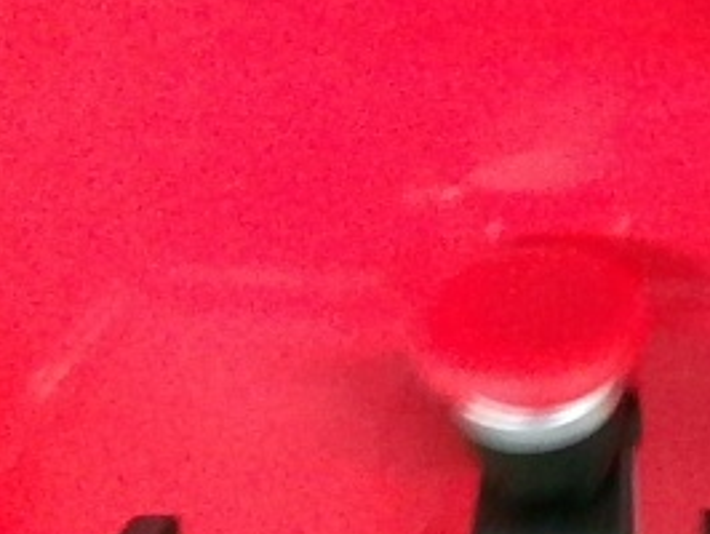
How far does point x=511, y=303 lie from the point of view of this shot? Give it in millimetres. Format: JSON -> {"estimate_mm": 173}
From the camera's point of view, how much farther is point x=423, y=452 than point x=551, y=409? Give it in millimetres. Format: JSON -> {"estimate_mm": 58}
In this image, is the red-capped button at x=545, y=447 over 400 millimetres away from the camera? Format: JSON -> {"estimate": false}
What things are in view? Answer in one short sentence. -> There is a blurry object with a red rounded top, a silver ring and a dark base, against a red surface, with small dark shapes at the bottom edge.
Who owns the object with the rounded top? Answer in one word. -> Unknown
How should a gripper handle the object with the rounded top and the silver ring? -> Approach it slowly and touch the rounded top gently, so that it isn't pushed or knocked by accident.
